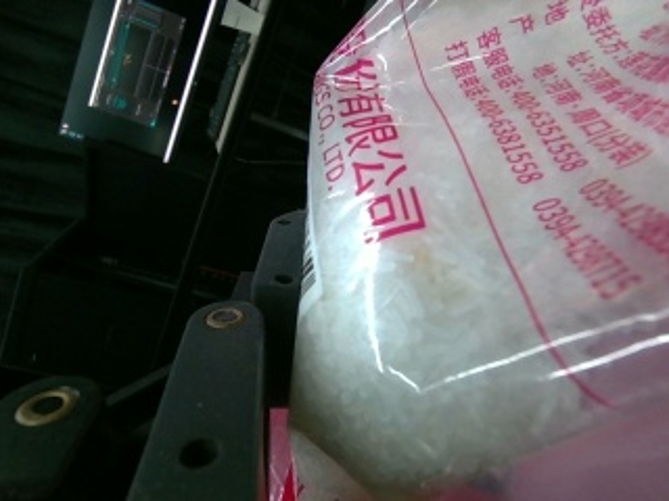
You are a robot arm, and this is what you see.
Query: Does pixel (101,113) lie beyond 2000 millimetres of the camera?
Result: no
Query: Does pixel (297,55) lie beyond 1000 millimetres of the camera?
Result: yes
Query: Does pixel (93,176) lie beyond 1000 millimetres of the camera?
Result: yes
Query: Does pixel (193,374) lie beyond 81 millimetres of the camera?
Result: no
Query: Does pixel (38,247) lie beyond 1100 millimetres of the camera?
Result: yes
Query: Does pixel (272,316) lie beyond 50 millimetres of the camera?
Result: yes
